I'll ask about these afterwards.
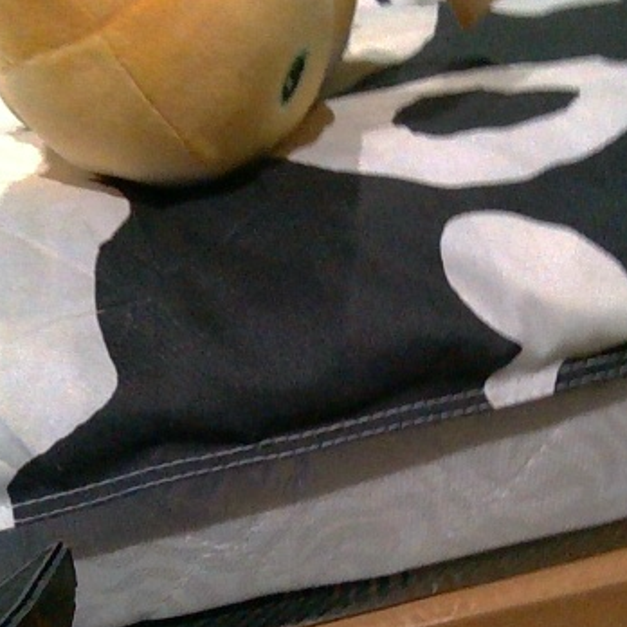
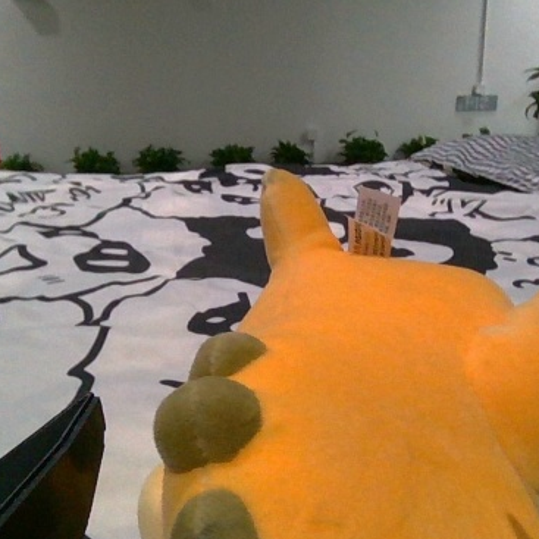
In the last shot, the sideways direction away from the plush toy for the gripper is left.
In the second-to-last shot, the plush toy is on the left.
